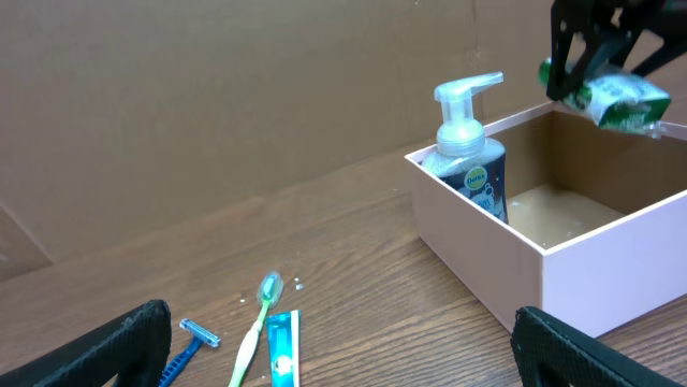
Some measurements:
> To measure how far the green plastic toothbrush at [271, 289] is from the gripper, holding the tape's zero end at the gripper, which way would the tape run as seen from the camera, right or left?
Left.
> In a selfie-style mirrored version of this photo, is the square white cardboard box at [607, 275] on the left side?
Yes.
